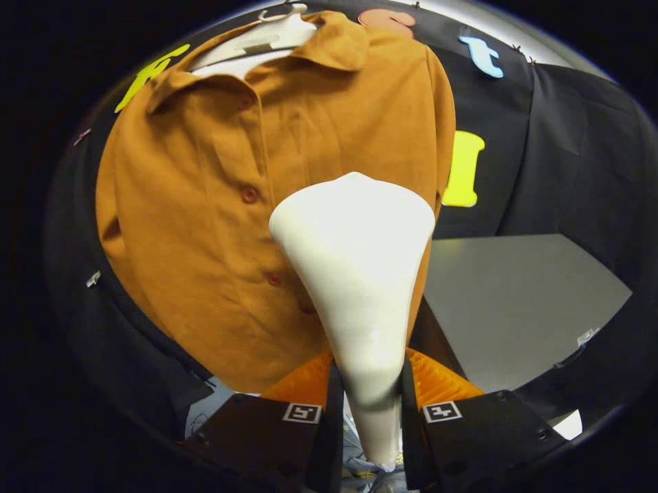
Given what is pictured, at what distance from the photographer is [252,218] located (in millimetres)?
189

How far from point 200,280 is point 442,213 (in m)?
0.750

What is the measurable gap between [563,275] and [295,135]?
1.575 feet

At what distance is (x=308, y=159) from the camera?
6.81 inches

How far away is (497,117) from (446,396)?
912mm

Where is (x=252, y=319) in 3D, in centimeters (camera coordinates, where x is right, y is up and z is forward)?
(-9.2, -9.4, 23.8)

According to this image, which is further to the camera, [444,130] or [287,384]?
[444,130]

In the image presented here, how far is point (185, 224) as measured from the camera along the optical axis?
0.184 metres

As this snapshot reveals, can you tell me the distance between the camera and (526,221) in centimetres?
64.9

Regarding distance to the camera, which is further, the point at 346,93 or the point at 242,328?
the point at 242,328

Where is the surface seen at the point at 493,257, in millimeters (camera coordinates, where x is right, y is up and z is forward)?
(274, -19, 304)

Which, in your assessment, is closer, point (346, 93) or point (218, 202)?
point (346, 93)

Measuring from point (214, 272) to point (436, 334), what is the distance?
258mm

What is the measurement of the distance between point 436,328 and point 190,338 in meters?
0.317

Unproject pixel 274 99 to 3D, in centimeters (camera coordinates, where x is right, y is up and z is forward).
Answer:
(-5.3, 13.8, 14.3)

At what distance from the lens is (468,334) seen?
0.635 ft

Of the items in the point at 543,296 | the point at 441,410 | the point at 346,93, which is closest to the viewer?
the point at 441,410

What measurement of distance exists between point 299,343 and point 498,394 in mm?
231

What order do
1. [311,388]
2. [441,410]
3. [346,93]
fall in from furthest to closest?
1. [346,93]
2. [311,388]
3. [441,410]

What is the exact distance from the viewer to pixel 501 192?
26.33 inches

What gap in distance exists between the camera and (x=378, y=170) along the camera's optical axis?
17.9 cm

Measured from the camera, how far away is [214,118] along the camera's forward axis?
5.58 inches

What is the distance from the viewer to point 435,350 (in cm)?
21.7
